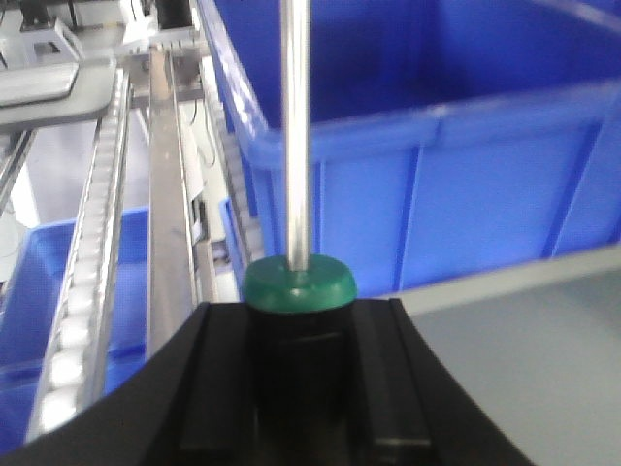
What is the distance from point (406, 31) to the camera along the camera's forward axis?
730 mm

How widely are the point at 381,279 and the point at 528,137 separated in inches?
5.95

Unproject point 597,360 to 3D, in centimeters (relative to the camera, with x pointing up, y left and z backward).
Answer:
(-10.6, -21.4, -34.6)

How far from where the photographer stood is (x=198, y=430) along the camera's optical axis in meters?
0.073

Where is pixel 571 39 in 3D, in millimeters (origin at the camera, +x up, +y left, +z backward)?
(168, -262, -463)

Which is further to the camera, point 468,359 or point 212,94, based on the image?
point 212,94

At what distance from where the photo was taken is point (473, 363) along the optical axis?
349 mm

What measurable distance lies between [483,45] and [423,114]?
0.367m

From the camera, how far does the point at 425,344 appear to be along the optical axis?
9.5cm

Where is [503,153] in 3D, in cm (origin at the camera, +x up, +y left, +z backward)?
(4.2, -14.2, -33.5)

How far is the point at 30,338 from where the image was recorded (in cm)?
99.3

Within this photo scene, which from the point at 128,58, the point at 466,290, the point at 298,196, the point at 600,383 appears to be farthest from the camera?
the point at 128,58

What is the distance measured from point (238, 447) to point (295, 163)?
59 mm

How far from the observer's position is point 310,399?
101 millimetres

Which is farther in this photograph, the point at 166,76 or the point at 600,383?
the point at 166,76

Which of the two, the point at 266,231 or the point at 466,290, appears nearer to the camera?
the point at 266,231

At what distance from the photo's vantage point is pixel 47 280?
1.171 meters

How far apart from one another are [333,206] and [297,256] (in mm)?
220

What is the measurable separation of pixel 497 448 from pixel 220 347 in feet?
0.176

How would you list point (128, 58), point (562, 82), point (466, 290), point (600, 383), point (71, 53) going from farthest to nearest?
1. point (71, 53)
2. point (128, 58)
3. point (562, 82)
4. point (466, 290)
5. point (600, 383)

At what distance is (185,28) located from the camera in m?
0.953

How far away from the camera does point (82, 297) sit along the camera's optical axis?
0.435m

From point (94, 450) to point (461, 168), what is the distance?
312 millimetres
